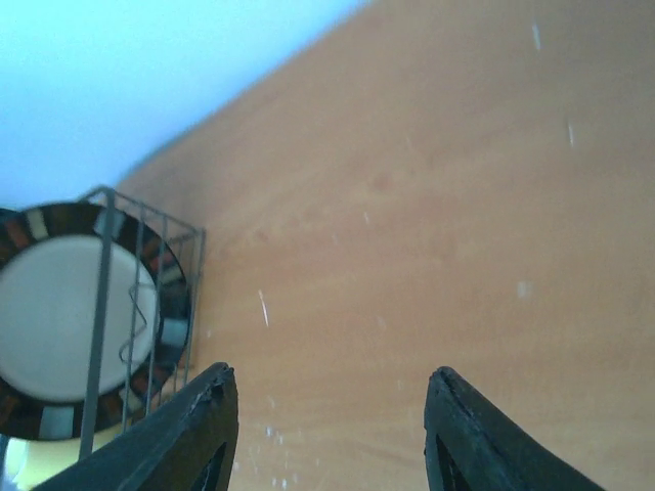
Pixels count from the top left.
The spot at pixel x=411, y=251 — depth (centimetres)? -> Approximately 29.7 cm
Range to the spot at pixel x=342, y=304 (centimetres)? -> Approximately 33.0 cm
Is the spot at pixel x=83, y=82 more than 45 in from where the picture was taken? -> No
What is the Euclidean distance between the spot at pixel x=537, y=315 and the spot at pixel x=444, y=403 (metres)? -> Approximately 0.185 m
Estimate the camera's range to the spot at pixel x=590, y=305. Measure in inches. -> Approximately 8.6 in
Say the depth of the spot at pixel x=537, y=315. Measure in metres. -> Approximately 0.234 m
